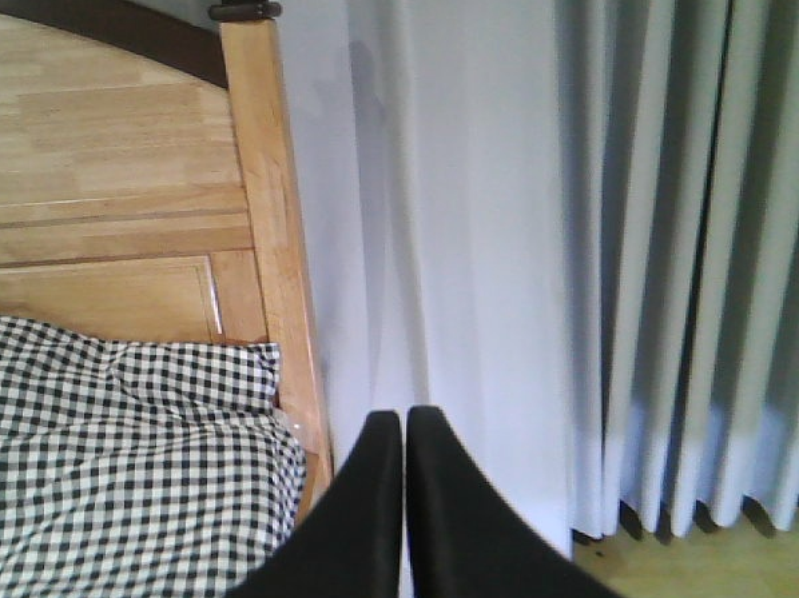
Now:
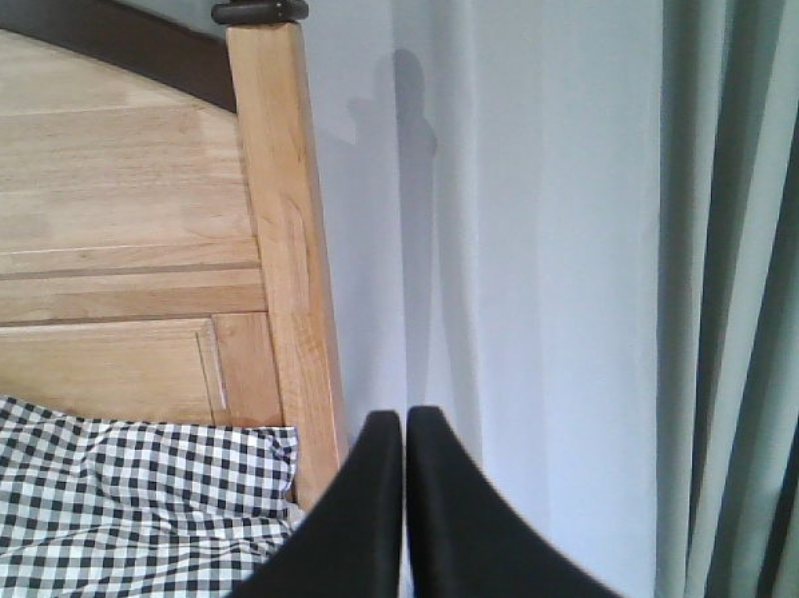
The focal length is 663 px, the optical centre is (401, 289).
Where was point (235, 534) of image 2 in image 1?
[233, 422]
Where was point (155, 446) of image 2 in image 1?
[166, 358]
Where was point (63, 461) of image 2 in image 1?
[91, 370]
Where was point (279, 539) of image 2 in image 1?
[267, 426]
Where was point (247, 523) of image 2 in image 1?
[242, 416]
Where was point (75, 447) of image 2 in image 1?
[100, 361]
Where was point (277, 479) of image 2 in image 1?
[264, 384]
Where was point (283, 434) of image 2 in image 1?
[268, 349]
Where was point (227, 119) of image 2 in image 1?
[221, 94]
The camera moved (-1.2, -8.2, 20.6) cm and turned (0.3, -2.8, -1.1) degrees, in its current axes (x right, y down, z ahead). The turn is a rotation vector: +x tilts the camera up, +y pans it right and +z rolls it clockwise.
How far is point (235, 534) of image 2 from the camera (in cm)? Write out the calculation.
In image 1: (233, 422)
Lens distortion: small
With the camera's turn undone = (233, 422) rotated by (-0.3, 2.8, 1.1) degrees = (264, 421)
Disparity in y = 421 - 534 = -113 px
Pixels from centre = 421 - 289 = 132 px
Depth = (focal length · move down - pixels from centre · move ahead) / disparity = (663 · (-8.2) - 132 · 20.6) / (-113) = (-5436.6 - 2719.2) / (-113) = -8155.8 / (-113) = 72.2 cm
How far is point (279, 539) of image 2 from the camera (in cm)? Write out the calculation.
In image 1: (267, 426)
Lens distortion: small
With the camera's turn undone = (267, 426) rotated by (-0.3, 2.8, 1.1) degrees = (298, 426)
Disparity in y = 426 - 539 = -113 px
Pixels from centre = 426 - 289 = 137 px
Depth = (focal length · move down - pixels from centre · move ahead) / disparity = (663 · (-8.2) - 137 · 20.6) / (-113) = (-5436.6 - 2822.2) / (-113) = -8258.8 / (-113) = 73.1 cm
